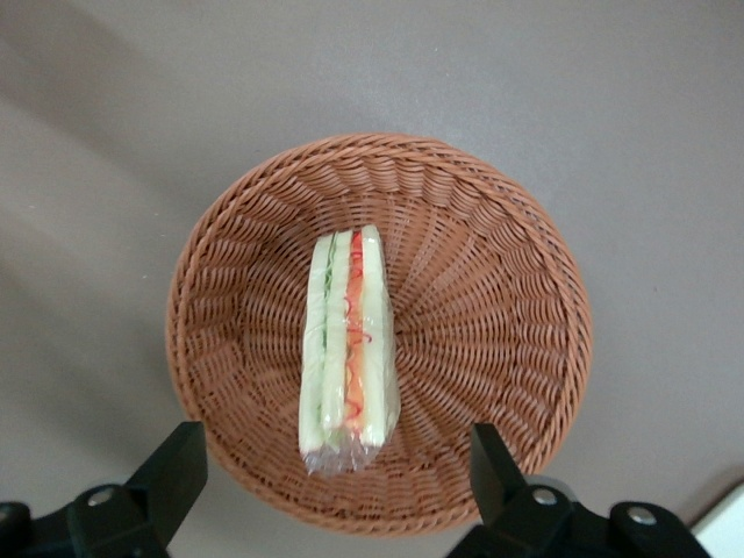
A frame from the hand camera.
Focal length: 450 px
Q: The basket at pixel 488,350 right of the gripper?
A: Yes.
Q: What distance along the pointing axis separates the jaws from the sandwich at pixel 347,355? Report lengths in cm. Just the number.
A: 10.1
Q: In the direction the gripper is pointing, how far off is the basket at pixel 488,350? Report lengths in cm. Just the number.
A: 17.9
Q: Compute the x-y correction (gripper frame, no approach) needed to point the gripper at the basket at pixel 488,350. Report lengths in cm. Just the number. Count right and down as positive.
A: (10.0, 2.8)
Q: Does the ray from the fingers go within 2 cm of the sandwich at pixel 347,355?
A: Yes.
